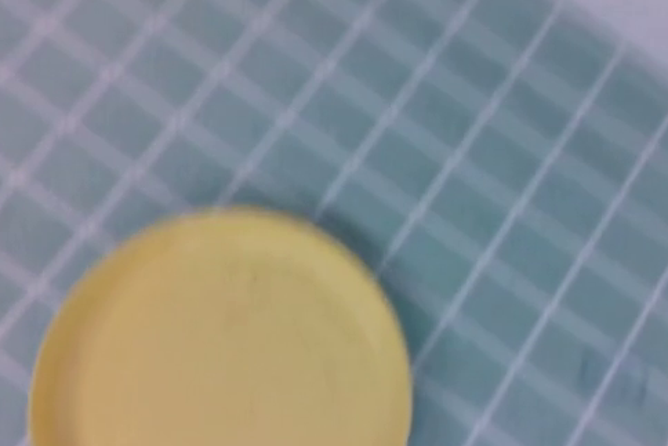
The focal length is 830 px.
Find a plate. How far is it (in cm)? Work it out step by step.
Location: (220, 395)
Endpoints: (29, 399), (410, 399)
Size in pixels = 410 - 29 = 381 px
Actual size ≈ 19.5 cm
Distance from the camera = focal length * actual size / size in pixels = 830 * 19.5 / 381 = 42.5 cm
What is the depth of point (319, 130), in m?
0.509
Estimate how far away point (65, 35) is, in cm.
50.2
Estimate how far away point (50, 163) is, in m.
0.480
